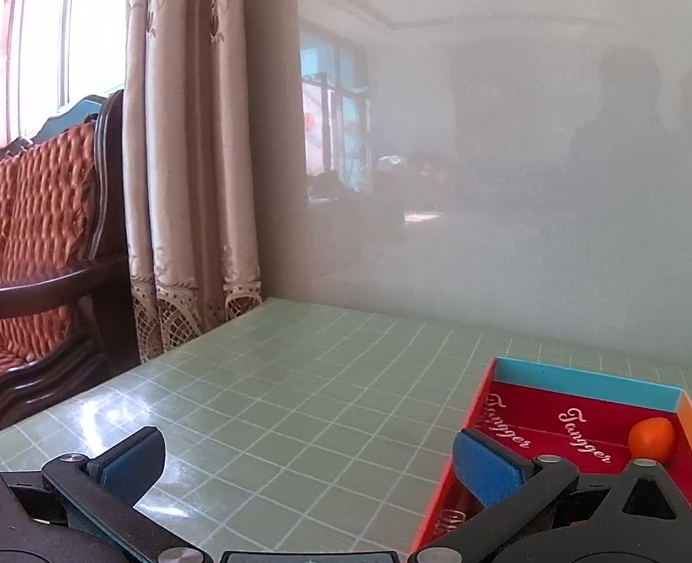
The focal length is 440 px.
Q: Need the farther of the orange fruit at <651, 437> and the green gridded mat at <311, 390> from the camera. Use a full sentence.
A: Between the orange fruit at <651, 437> and the green gridded mat at <311, 390>, the object deeper in the scene is the green gridded mat.
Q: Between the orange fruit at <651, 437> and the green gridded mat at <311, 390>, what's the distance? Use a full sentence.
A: The direct distance between the orange fruit at <651, 437> and the green gridded mat at <311, 390> works out to 29.2 cm.
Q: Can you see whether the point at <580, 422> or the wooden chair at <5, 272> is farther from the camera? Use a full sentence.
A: Ranking the point at <580, 422> and the wooden chair at <5, 272> by depth, the farther comes out as the wooden chair at <5, 272>.
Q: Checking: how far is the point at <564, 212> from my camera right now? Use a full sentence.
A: In this image, the depth of the point at <564, 212> is roughly 49.5 cm.
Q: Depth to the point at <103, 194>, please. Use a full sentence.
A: The point at <103, 194> sits 68.8 cm from the camera.
